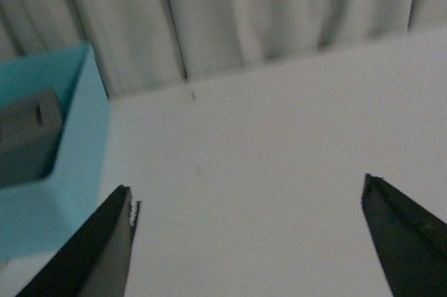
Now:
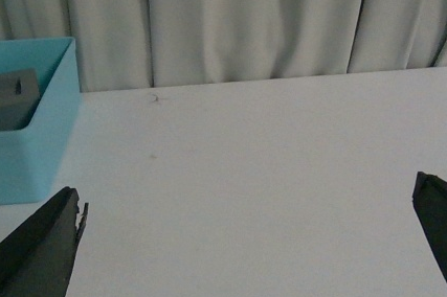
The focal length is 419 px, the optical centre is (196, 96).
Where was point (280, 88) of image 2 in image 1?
[331, 60]
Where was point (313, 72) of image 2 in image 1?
[368, 32]
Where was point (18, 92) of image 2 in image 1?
[39, 121]
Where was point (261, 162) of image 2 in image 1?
[325, 161]
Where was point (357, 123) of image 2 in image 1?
[433, 94]
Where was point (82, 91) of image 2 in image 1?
[109, 97]
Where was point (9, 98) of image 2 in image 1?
[31, 130]
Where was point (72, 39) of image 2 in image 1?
[89, 45]
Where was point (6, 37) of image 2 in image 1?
[16, 49]
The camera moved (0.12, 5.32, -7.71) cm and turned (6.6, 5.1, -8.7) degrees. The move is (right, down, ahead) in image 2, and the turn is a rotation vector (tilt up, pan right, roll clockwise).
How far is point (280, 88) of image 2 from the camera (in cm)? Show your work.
Same point in image 1: (331, 60)
Lens distortion: small
With the camera's turn undone = (331, 60) rotated by (-6.6, -5.1, 8.7) degrees = (291, 126)
Shift in y = 126 − 88 = 38 px
Pixels from centre = 126 − 96 = 30 px
Depth = (focal length × move down − pixels from centre × move ahead) ÷ shift = (419 × 5.32 − 30 × (-7.71)) ÷ 38 = (2229.08 − (-231.3)) ÷ 38 = 2460.38 ÷ 38 = 64.7 cm
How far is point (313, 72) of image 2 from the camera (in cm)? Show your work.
Same point in image 1: (368, 32)
Lens distortion: small
With the camera's turn undone = (368, 32) rotated by (-6.6, -5.1, 8.7) degrees = (329, 105)
Shift in y = 105 − 72 = 33 px
Pixels from centre = 105 − 96 = 9 px
Depth = (focal length × move down − pixels from centre × move ahead) ÷ shift = (419 × 5.32 − 9 × (-7.71)) ÷ 33 = (2229.08 − (-69.39)) ÷ 33 = 2298.47 ÷ 33 = 69.7 cm
